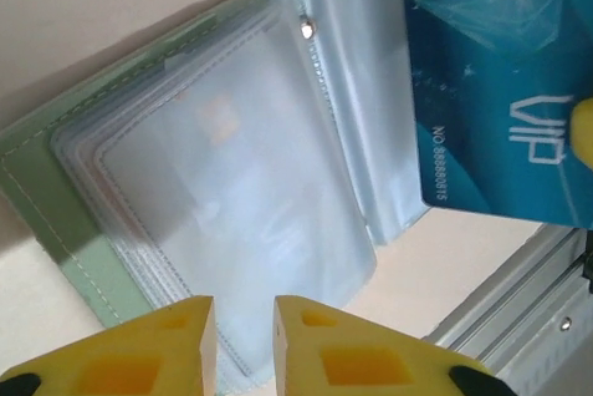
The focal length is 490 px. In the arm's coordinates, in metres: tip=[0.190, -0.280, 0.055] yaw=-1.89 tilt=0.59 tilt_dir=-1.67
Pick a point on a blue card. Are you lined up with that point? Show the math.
Blue card: pixel (497, 64)
Spot straight below the gripper: (176, 250)
Offset right in the picture ≈ 0.079 m
Offset up in the picture ≈ 0.040 m
Picture right, in the arm's axes = (cos(yaw), sin(yaw)) = (cos(-1.89), sin(-1.89)) = (-0.314, -0.949)
Picture up, in the arm's axes = (-sin(yaw), cos(yaw)) = (0.949, -0.314)
Move = offset right × picture right + offset up × picture up = 0.079 × (-0.314, -0.949) + 0.040 × (0.949, -0.314) = (0.013, -0.088) m
Goal = tip + move = (0.190, -0.280) + (0.013, -0.088) = (0.203, -0.368) m
Length of the move = √(0.013² + (-0.088)²) = 0.089 m
Lined up (within 0.02 m)? 0.089 ≥ 0.02, so no
